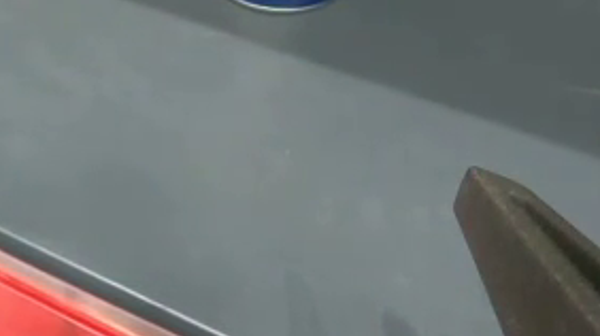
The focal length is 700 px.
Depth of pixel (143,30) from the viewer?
12.0 in

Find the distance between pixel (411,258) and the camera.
10.1 in

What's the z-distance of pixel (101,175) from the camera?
9.8 in

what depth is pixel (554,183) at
11.5 in

